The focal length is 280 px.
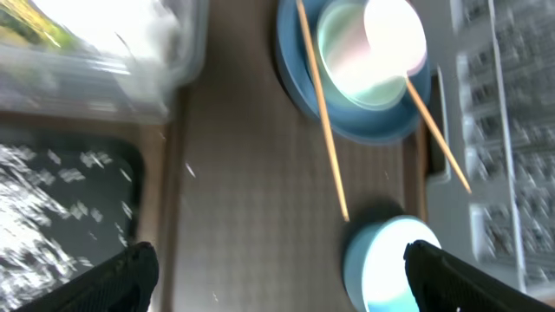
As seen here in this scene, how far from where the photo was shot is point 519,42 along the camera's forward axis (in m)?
0.434

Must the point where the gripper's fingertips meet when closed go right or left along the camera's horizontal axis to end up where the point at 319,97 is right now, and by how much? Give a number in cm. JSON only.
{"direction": "right", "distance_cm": 3.8}

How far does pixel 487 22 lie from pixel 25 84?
1.466ft

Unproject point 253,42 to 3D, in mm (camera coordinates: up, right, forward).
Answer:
(122, -28, 301)

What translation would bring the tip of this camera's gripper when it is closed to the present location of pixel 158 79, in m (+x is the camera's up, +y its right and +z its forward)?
(0.078, -0.069, 0.066)

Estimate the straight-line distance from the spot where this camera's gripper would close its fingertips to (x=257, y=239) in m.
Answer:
0.184

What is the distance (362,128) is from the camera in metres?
0.314

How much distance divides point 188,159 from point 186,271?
97 mm

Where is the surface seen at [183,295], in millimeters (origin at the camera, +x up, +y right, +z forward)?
(-118, -82, 238)

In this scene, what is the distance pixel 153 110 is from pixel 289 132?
0.444ft

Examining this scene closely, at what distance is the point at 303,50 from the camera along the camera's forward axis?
31.0 cm

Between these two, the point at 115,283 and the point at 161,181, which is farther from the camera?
the point at 161,181

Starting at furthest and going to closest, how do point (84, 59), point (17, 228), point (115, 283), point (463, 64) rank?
1. point (463, 64)
2. point (17, 228)
3. point (84, 59)
4. point (115, 283)

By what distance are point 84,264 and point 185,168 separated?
10.4 centimetres

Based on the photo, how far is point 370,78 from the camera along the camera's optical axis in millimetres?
266

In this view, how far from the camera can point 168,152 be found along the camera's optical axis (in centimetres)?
24.9

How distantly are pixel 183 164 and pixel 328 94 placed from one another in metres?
0.162

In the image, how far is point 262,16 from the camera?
1.018 feet

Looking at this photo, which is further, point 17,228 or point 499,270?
point 499,270

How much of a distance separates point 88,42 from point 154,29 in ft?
0.158

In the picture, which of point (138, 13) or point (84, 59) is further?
point (138, 13)

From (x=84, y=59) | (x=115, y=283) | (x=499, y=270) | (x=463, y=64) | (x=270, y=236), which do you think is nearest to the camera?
(x=115, y=283)

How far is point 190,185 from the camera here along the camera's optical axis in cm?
25.3

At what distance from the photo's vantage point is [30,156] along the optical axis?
0.208m

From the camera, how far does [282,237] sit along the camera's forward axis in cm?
28.4

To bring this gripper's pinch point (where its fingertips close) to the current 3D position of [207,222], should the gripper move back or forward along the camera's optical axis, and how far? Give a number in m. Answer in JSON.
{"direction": "forward", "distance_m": 0.160}

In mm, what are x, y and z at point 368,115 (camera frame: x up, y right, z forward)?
(49, 106, 336)
